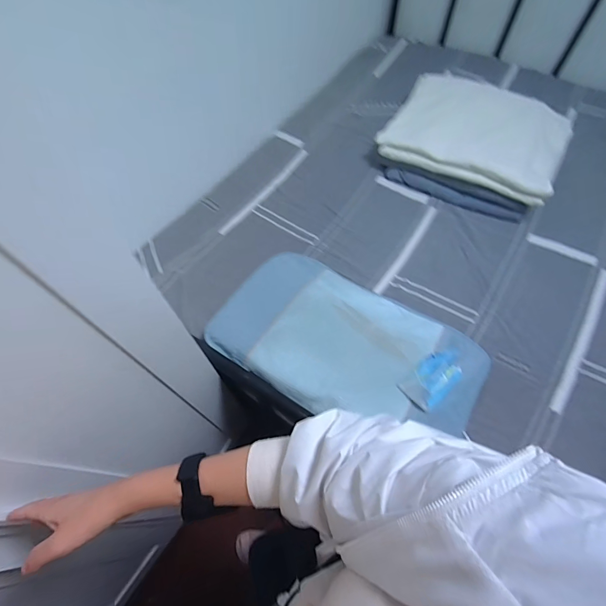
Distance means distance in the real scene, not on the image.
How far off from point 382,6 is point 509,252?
1.535 m

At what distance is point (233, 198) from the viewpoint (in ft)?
4.383

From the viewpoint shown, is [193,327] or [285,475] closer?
[285,475]

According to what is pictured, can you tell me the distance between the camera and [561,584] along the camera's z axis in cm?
16.1

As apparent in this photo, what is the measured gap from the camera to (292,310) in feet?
3.317

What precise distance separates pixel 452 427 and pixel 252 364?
1.756ft

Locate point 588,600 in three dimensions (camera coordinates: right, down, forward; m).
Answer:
(0.125, 0.130, 0.152)

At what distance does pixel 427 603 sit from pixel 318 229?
117.0 centimetres

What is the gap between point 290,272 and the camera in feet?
3.686

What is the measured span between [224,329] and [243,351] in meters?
0.090

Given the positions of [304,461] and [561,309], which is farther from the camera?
[561,309]

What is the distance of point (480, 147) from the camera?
4.215 feet

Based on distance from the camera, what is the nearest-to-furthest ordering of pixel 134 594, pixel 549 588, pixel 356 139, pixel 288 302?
pixel 549 588, pixel 288 302, pixel 134 594, pixel 356 139

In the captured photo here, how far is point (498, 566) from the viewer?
0.180m

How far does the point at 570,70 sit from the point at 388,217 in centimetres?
147.1

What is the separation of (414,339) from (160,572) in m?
1.228

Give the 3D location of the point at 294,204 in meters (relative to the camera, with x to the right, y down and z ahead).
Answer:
(-0.034, -0.383, 1.356)

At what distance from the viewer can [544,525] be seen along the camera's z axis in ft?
0.590

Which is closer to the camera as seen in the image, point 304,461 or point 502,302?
point 304,461

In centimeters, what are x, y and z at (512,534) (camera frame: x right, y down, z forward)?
(11.2, 12.4, 18.6)

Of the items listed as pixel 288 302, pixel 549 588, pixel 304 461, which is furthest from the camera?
pixel 288 302

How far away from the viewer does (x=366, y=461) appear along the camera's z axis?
0.297 meters

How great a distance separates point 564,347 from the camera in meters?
1.040
